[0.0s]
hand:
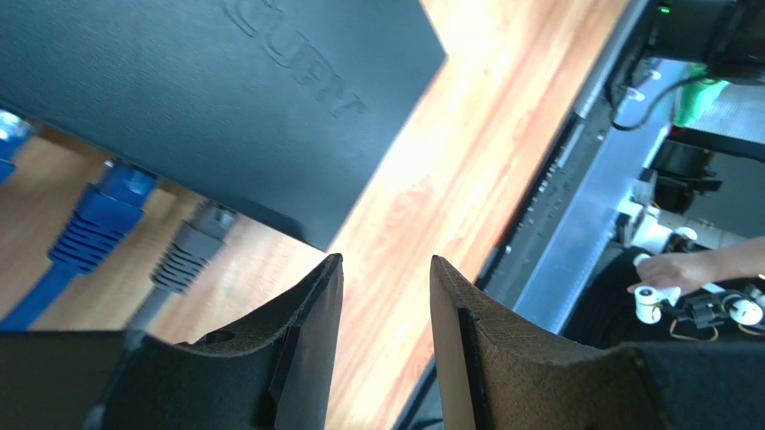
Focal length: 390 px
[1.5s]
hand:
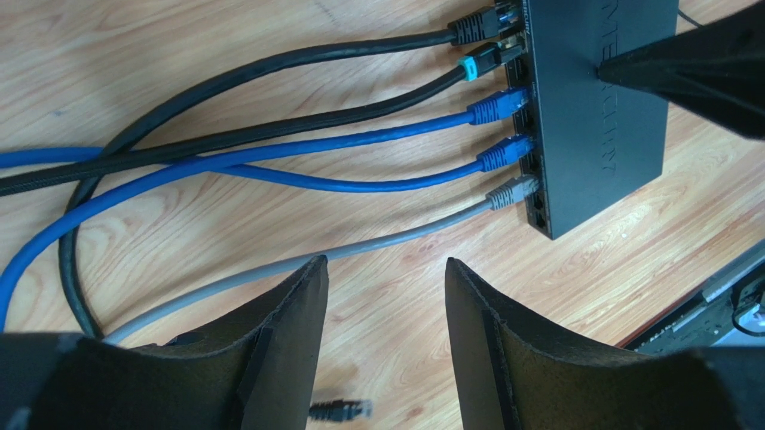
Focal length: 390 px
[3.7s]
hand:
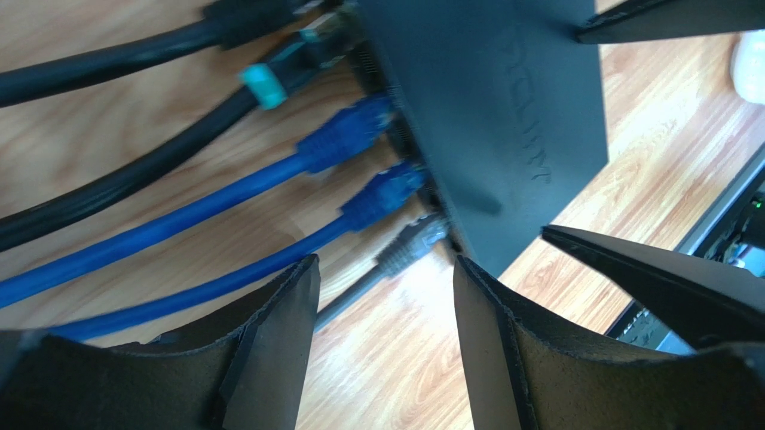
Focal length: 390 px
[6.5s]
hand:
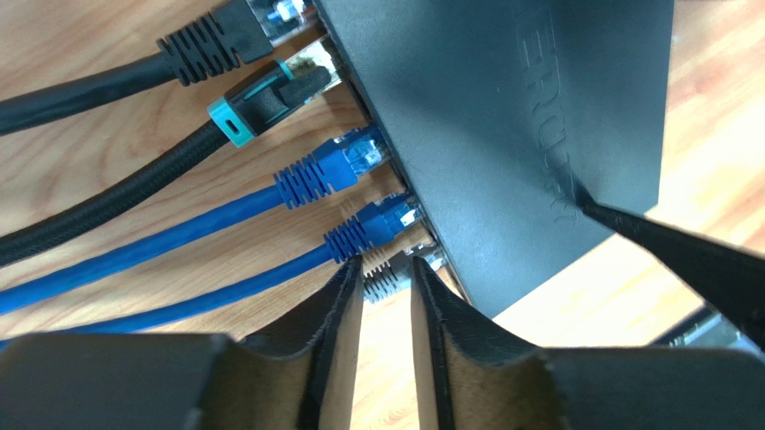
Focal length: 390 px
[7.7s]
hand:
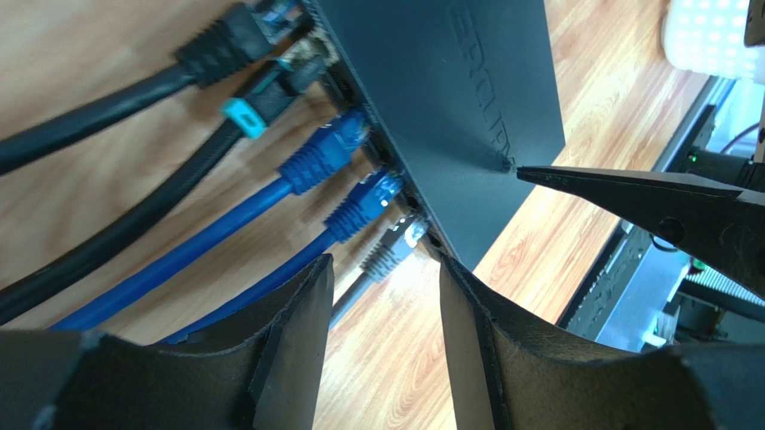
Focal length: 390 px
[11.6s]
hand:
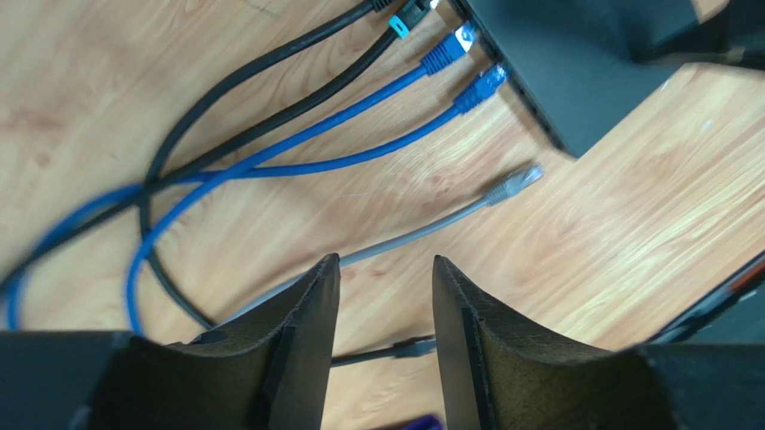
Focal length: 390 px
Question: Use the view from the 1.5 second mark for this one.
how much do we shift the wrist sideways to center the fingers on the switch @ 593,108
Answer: 11.9 cm to the right

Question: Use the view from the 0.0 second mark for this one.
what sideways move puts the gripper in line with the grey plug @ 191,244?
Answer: 6.1 cm to the left

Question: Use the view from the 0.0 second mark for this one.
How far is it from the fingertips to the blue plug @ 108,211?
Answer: approximately 9.0 cm

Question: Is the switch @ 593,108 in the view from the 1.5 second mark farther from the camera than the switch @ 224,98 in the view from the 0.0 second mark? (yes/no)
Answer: yes

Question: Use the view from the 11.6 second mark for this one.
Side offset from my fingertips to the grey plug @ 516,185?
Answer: 8.5 cm to the right

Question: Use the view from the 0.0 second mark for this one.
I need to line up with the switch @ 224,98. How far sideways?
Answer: 4.4 cm to the left

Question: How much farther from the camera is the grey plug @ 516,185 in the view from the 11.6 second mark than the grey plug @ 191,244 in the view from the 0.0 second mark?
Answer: 13.4 cm

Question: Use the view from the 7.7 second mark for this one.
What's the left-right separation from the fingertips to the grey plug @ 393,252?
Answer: 0.3 cm to the right

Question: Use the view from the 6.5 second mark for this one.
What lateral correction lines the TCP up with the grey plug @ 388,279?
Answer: 0.1 cm to the right

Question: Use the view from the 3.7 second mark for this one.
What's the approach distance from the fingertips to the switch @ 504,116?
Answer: approximately 4.6 cm

